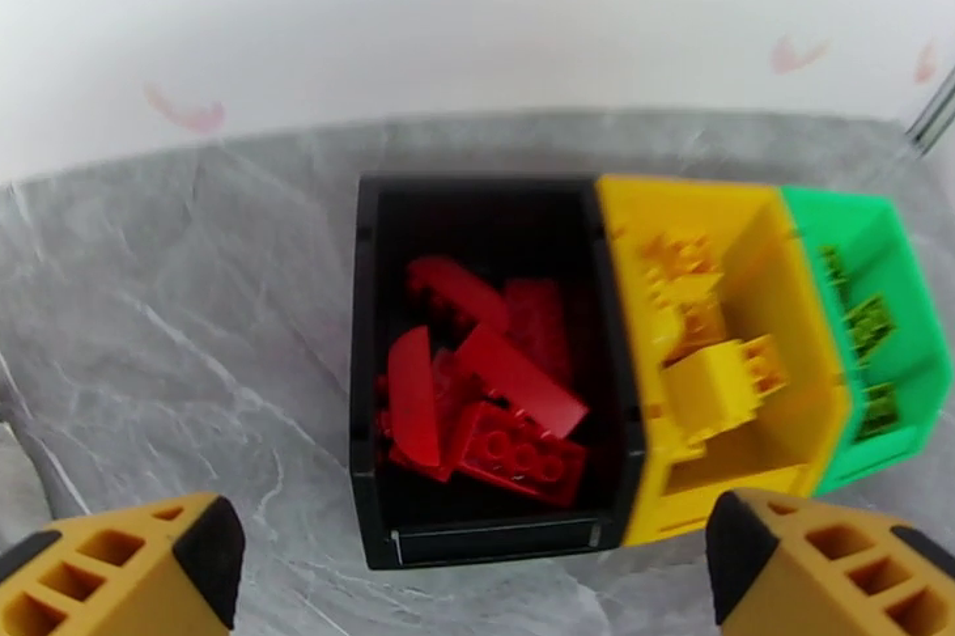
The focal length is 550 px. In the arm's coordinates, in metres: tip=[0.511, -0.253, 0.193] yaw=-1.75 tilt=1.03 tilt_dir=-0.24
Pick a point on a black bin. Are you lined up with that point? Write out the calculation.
Black bin: at (361, 372)
Going straight down, the gripper lands at: (446, 546)
Error right in the image: about -0.038 m
Error up in the image: about 0.067 m
Image right, in the arm's axes = (cos(yaw), sin(yaw)) = (cos(-1.75), sin(-1.75)) = (-0.178, -0.984)
Image up, in the arm's axes = (-sin(yaw), cos(yaw)) = (0.984, -0.178)
Move = error right * image right + error up * image up = -0.038 * (-0.178, -0.984) + 0.067 * (0.984, -0.178) = (0.073, 0.025) m
Target = tip + move = (0.511, -0.253) + (0.073, 0.025) = (0.584, -0.228) m
Length of the move = sqrt(0.073^2 + 0.025^2) = 0.077 m
Lined up (within 0.02 m)? 0.077 >= 0.02, so no
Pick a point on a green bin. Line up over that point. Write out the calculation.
Green bin: at (932, 372)
Going straight down, the gripper lands at: (446, 546)
Error right in the image: about 0.312 m
Error up in the image: about 0.066 m
Image right, in the arm's axes = (cos(yaw), sin(yaw)) = (cos(-1.75), sin(-1.75)) = (-0.178, -0.984)
Image up, in the arm's axes = (-sin(yaw), cos(yaw)) = (0.984, -0.178)
Move = error right * image right + error up * image up = 0.312 * (-0.178, -0.984) + 0.066 * (0.984, -0.178) = (0.009, -0.319) m
Target = tip + move = (0.511, -0.253) + (0.009, -0.319) = (0.520, -0.572) m
Length of the move = sqrt(0.009^2 + (-0.319)^2) = 0.319 m
Lined up before moving (within 0.02 m)? 0.319 >= 0.02, so no
